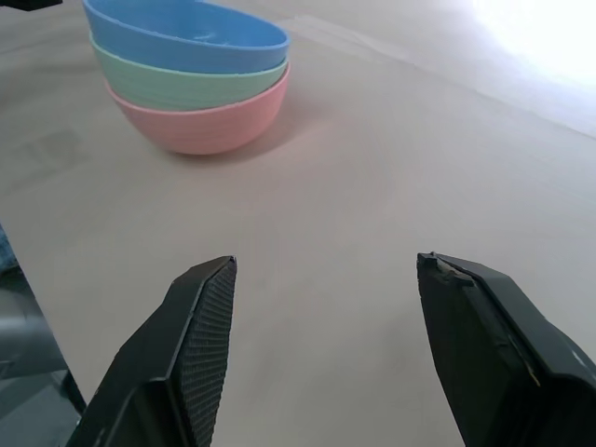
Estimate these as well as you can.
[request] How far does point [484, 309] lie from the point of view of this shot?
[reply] Roughly 68 mm
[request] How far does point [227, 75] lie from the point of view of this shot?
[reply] Roughly 228 mm
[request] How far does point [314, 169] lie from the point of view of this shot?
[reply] Roughly 274 mm
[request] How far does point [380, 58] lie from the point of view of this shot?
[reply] Roughly 408 mm
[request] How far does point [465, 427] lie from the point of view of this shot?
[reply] Roughly 71 mm
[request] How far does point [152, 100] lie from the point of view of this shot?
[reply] Roughly 236 mm
